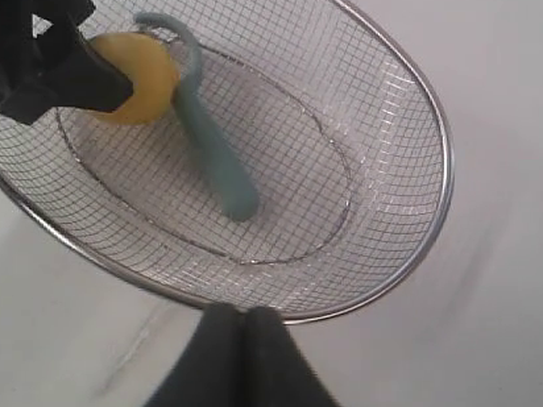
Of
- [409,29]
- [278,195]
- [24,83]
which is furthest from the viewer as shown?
[409,29]

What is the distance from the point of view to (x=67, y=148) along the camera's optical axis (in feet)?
1.361

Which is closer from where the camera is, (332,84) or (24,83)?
(24,83)

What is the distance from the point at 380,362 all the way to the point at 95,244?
0.185 meters

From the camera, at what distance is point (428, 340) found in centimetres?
38.9

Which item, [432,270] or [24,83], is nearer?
[24,83]

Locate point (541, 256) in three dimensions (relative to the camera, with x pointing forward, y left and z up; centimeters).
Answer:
(40.8, -16.4, -3.2)

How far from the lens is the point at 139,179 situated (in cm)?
41.1

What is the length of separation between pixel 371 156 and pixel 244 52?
4.38 inches

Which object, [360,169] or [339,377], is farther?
[360,169]

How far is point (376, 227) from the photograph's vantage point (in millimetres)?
409

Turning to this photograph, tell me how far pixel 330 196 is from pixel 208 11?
15.0 centimetres

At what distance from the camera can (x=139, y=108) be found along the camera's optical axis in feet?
1.204

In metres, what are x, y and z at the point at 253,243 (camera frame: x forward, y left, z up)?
(0.401, 0.011, -0.024)

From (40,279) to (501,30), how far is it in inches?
13.79

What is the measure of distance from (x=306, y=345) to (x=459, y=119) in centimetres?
18.1

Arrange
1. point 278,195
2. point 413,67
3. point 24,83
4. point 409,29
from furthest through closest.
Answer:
point 409,29 > point 278,195 > point 413,67 > point 24,83

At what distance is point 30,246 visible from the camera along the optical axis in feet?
1.308

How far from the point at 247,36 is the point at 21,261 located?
206 mm

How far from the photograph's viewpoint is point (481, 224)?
1.356ft

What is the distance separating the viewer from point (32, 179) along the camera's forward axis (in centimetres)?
40.4

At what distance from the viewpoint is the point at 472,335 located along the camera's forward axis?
1.282 feet

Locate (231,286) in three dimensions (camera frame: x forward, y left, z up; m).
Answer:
(0.393, 0.024, -0.050)
